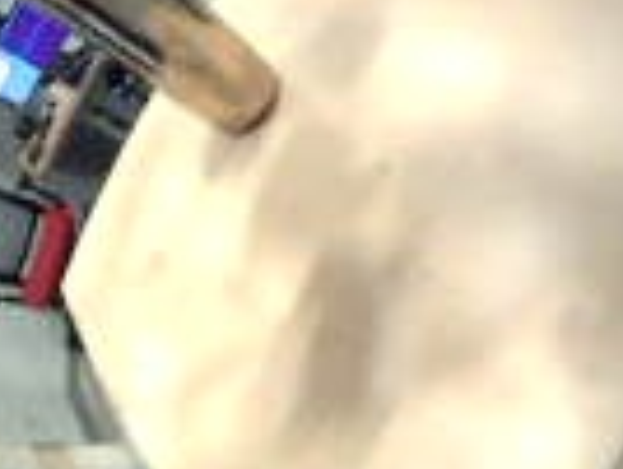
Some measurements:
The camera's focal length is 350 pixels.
Work out how much farther the surface at (197, 6) lies from the camera than the surface at (467, 378) does. Answer in a sentence.
Compared with the surface at (467, 378), the surface at (197, 6) is farther from the lens by 0.088 metres.
Work out how much farther the surface at (183, 225) lies from the camera than the surface at (341, 327) does. Answer in a sentence.
Compared with the surface at (341, 327), the surface at (183, 225) is farther from the lens by 0.152 metres.
If I drew a straight line from the surface at (341, 327) to the surface at (183, 225), how long would it be? Answer in a sentence.
The straight-line distance between the surface at (341, 327) and the surface at (183, 225) is 0.248 metres.
Need depth of the surface at (351, 146) from the camera. Answer in a sentence.
From the look of it, the surface at (351, 146) is 0.305 metres from the camera.
How far back from the lens is the surface at (253, 345)? Answer in a sentence.
Looking through the camera, the surface at (253, 345) is about 0.295 metres away.
I need the actual distance from the surface at (253, 345) to the surface at (467, 378), not the on-screen one. Answer in a sentence.
distance from the surface at (253, 345) to the surface at (467, 378) is roughly 0.176 metres
Give the depth of the surface at (495, 355) relative to the camera. Answer in a sentence.
The photo places the surface at (495, 355) at a depth of 0.193 metres.
Between the surface at (495, 355) and the surface at (197, 6), how far is it? Answer in a sentence.
distance from the surface at (197, 6) to the surface at (495, 355) is roughly 0.378 metres
